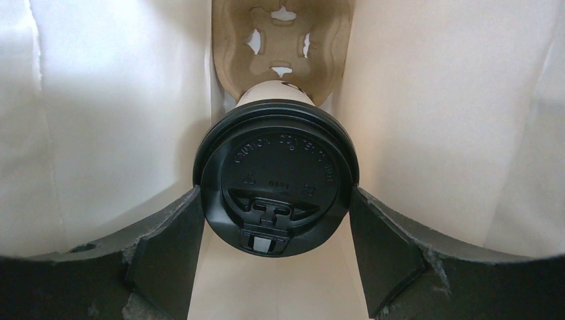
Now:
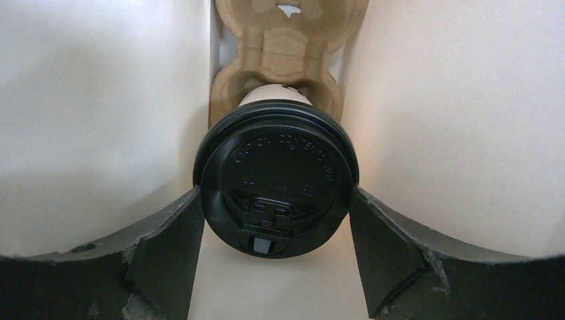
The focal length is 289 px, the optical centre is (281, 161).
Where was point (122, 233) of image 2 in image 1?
on the gripper
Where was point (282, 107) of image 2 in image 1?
moved
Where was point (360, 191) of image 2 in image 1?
on the gripper
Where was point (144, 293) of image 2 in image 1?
on the gripper
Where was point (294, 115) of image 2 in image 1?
moved
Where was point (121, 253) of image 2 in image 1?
on the gripper
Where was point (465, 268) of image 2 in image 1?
on the gripper
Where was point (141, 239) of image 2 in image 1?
on the gripper
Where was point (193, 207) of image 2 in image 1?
on the gripper
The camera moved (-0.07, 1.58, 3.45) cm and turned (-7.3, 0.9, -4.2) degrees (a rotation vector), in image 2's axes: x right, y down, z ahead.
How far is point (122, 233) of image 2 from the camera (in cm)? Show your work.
In image 1: it moves with the camera, so can't triangulate
Estimated depth: about 8.8 cm
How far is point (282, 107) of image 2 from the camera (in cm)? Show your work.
In image 1: it moved, so can't triangulate
Estimated depth: about 13.3 cm
